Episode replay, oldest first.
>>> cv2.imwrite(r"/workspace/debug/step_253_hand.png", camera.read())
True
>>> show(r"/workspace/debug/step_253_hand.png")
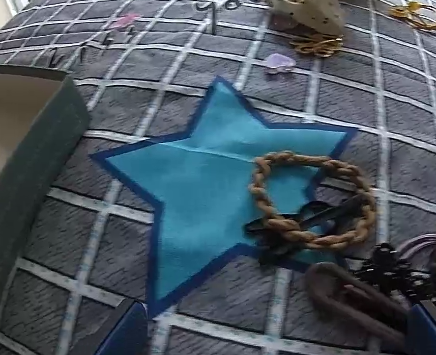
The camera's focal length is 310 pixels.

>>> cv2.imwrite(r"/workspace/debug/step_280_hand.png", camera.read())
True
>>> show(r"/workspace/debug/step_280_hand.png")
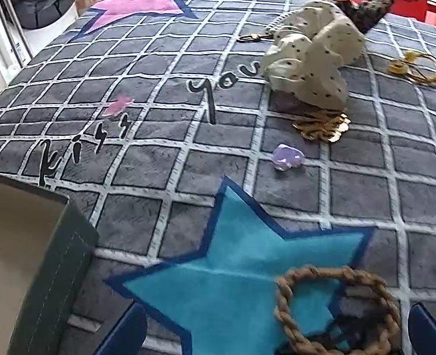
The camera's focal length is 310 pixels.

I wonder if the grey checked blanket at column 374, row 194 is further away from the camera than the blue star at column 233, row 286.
yes
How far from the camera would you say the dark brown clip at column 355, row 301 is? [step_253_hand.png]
0.111 m
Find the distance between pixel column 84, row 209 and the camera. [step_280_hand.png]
0.178 m
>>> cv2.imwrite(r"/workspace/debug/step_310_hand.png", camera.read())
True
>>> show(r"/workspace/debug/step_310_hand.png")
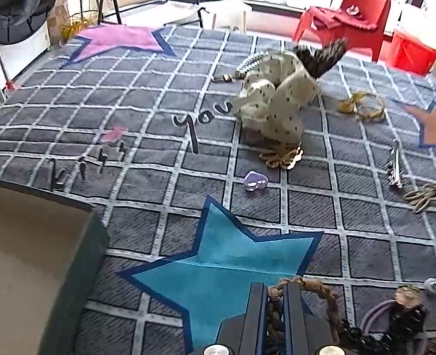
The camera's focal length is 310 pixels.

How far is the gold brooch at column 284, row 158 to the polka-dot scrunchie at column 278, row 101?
0.049 m
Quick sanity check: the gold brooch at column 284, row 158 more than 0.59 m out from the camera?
no
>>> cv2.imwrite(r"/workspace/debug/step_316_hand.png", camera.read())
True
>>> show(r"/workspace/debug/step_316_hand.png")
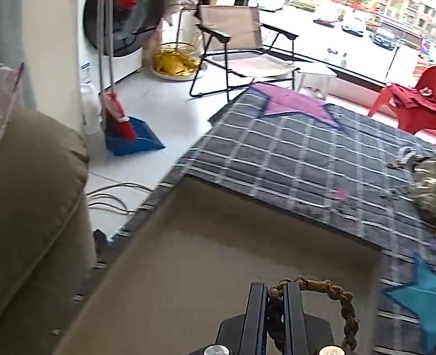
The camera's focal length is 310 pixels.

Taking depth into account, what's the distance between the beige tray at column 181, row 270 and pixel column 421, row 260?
0.267 m
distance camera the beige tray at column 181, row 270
0.264 m
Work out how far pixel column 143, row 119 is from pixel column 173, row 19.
0.805 m
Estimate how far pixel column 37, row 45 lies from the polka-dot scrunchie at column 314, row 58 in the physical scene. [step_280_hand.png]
1.695 m
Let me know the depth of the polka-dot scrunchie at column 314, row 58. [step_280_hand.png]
0.189 m
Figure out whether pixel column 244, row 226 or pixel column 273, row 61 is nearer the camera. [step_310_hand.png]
pixel column 244, row 226
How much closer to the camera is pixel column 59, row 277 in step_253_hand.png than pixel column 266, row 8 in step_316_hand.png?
1.817 m
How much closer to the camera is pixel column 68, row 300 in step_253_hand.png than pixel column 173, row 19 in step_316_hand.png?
1.742 m
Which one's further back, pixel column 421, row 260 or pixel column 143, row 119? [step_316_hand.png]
pixel column 143, row 119
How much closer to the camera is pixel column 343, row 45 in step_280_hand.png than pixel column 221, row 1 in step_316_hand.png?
1.503 m
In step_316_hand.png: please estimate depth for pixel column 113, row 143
1.268 m
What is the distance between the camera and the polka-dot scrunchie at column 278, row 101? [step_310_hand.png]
0.256 m
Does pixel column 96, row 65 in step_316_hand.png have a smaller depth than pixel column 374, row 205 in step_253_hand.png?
no
